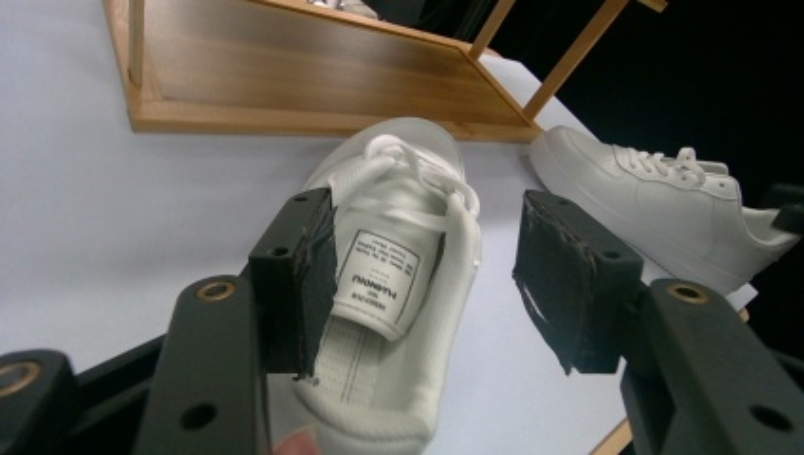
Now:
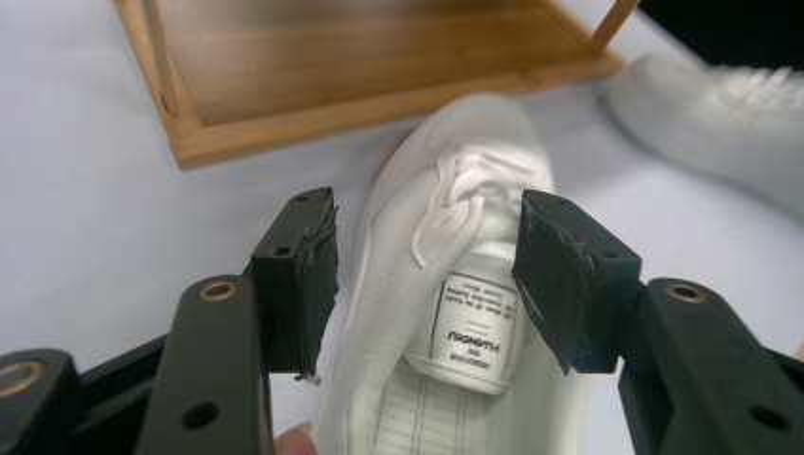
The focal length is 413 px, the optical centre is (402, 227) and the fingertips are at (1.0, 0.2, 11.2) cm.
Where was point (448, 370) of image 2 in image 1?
[348, 307]
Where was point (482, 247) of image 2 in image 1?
[392, 212]
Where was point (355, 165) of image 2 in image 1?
[297, 162]
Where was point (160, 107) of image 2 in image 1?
[125, 78]
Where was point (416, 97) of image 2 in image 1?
[363, 120]
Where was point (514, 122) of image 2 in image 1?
[442, 141]
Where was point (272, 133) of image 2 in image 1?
[227, 119]
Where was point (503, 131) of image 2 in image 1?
[430, 144]
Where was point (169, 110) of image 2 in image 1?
[133, 81]
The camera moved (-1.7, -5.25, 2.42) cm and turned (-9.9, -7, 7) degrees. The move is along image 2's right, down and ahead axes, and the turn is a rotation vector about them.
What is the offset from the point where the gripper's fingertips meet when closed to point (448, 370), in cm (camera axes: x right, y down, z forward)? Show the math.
Same point in image 1: (348, 307)
Lens distortion: small
With the camera's turn undone = (348, 307) rotated by (9.9, 7, -7) degrees = (405, 237)
Shift in y = 237 - 370 = -133 px
Pixels from centre = 237 - 227 = 10 px
Depth = (focal length · move down - pixels from centre · move ahead) / shift = (413 · (-5.25) - 10 · 2.42) / (-133) = (-2168.25 - 24.2) / (-133) = -2192.45 / (-133) = 16.5 cm
Right of the camera = (x - centre x) · depth / focal length = (448 - 402) · 16.5 / 413 = 1.8 cm
Down from the camera = (y - centre y) · depth / focal length = (370 - 227) · 16.5 / 413 = 5.7 cm
From the fingertips = (right, down, depth) - fingertips = (1.8, 5.7, 16.5) - (1.0, 0.2, 11.2) = (0.8, 5.5, 5.3) cm
Between the fingers? no
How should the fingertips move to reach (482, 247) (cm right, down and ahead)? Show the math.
Same point in image 1: (392, 212)
Lens distortion: small
With the camera's turn undone = (392, 212) rotated by (9.9, 7, -7) degrees = (437, 137)
Shift in y = 137 - 247 = -110 px
Pixels from centre = 137 - 227 = -90 px
Depth = (focal length · move down - pixels from centre · move ahead) / shift = (413 · (-5.25) - (-90) · 2.42) / (-110) = (-2168.25 - (-217.8)) / (-110) = -1950.45 / (-110) = 17.7 cm
Right of the camera = (x - centre x) · depth / focal length = (482 - 402) · 17.7 / 413 = 3.4 cm
Down from the camera = (y - centre y) · depth / focal length = (247 - 227) · 17.7 / 413 = 0.9 cm
From the fingertips = (right, down, depth) - fingertips = (3.4, 0.9, 17.7) - (1.0, 0.2, 11.2) = (2.4, 0.7, 6.5) cm
Between the fingers? no
